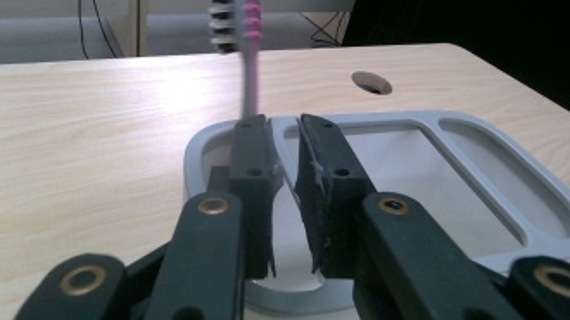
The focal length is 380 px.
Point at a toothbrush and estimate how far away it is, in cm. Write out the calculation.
Location: (247, 45)
Endpoints: (211, 41), (259, 41)
Apparent size = 259 - 211 = 48 px
True size ≈ 1.9 cm
Distance = focal length * true size / apparent size = 380 * 1.9 / 48 = 15.0 cm
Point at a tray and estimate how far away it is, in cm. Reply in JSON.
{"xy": [555, 208], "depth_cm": 15.0}
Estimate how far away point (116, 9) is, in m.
1.384
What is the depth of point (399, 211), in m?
0.070
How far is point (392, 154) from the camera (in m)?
0.182
